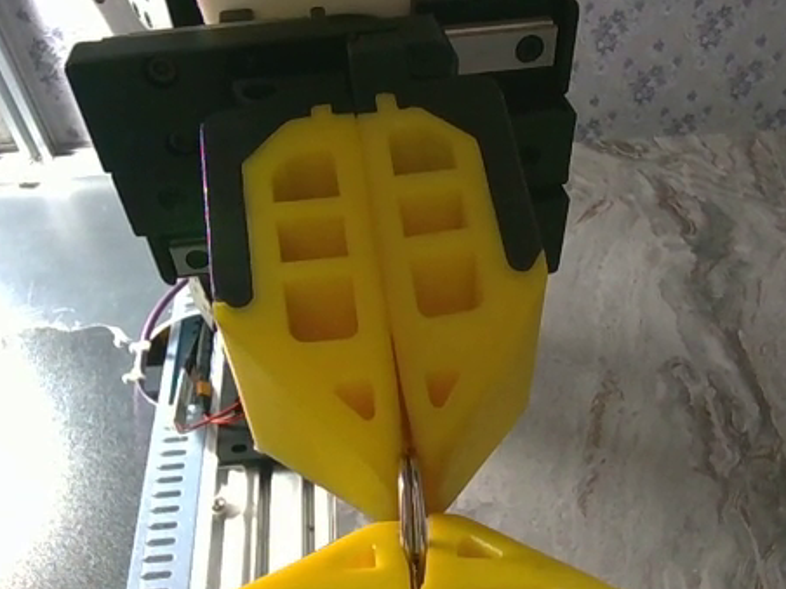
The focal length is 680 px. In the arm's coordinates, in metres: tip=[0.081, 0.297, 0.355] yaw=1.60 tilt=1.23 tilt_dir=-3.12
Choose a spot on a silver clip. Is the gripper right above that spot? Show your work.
Silver clip: at (411, 494)
Going straight down, the gripper lands at: (415, 556)
Error right in the image ≈ -0.001 m
Error up in the image ≈ 0.004 m
Image right, in the arm's axes = (cos(yaw), sin(yaw)) = (cos(1.60), sin(1.60)) = (-0.029, 1.000)
Image up, in the arm's axes = (-sin(yaw), cos(yaw)) = (-1.000, -0.029)
Move = error right * image right + error up * image up = -0.001 * (-0.029, 1.000) + 0.004 * (-1.000, -0.029) = (-0.004, -0.001) m
New position = tip + move = (0.081, 0.297) + (-0.004, -0.001) = (0.077, 0.296) m
Distance to move = sqrt((-0.004)^2 + (-0.001)^2) = 0.004 m
Lined up (within 0.02 m)? 0.004 < 0.02, so yes
